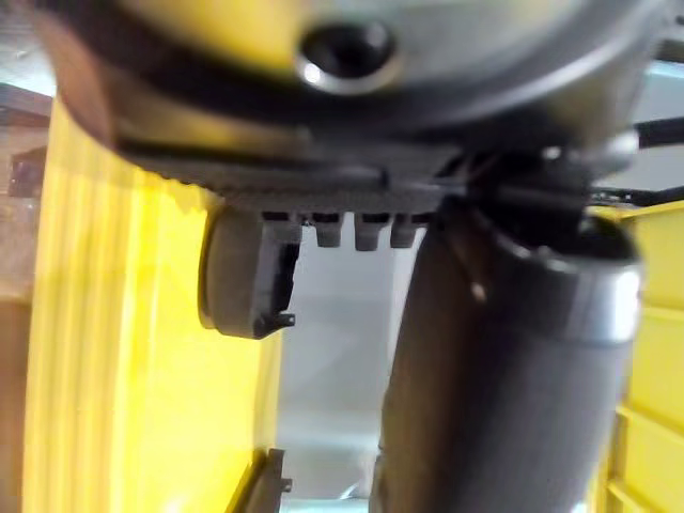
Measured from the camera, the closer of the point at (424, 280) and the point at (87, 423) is the point at (424, 280).
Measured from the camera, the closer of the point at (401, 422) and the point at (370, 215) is the point at (401, 422).
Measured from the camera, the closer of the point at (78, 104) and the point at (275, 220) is the point at (78, 104).
